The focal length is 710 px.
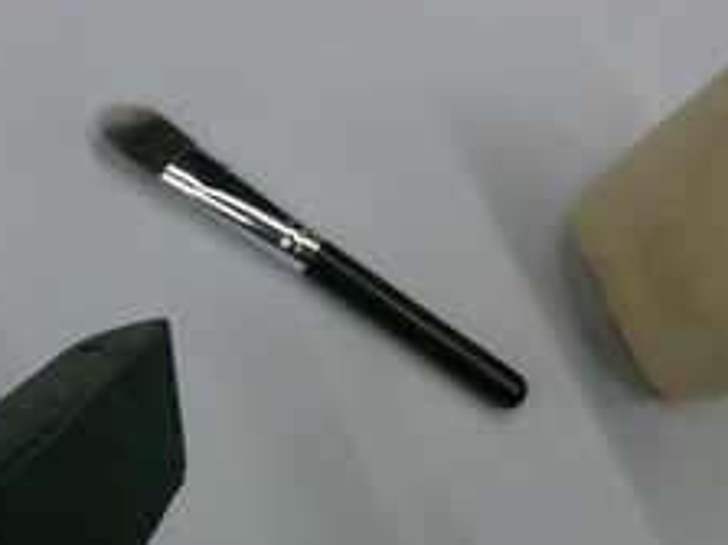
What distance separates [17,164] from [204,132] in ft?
0.159

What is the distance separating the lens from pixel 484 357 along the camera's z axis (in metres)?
0.202

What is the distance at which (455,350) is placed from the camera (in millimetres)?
200

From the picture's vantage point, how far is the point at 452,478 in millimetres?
194

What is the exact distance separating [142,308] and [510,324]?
0.107 meters

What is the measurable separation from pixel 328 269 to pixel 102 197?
6.2 cm

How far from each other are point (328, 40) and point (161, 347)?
0.565 ft

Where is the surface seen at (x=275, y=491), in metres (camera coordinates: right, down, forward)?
(-0.022, 0.055, 0.180)

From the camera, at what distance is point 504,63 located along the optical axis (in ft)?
0.848

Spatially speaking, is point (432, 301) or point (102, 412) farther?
point (432, 301)

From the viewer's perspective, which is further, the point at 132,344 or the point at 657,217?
the point at 657,217

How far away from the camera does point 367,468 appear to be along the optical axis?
0.189 m

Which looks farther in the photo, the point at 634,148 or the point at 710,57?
the point at 710,57

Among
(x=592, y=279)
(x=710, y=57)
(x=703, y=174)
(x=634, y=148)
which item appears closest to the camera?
(x=703, y=174)

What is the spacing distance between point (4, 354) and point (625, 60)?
9.46 inches

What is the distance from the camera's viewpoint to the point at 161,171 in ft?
0.646

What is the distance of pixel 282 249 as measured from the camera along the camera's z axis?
200 millimetres

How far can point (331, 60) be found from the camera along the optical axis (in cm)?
23.5

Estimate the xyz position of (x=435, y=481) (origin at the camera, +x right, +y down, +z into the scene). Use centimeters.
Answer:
(2.0, 5.8, 19.2)

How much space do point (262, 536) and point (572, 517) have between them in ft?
0.294

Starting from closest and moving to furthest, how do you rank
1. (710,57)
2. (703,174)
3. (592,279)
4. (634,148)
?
(703,174), (634,148), (592,279), (710,57)

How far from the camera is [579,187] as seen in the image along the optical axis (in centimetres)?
24.7

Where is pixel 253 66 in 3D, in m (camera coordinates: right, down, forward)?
(-0.033, -0.063, 0.226)
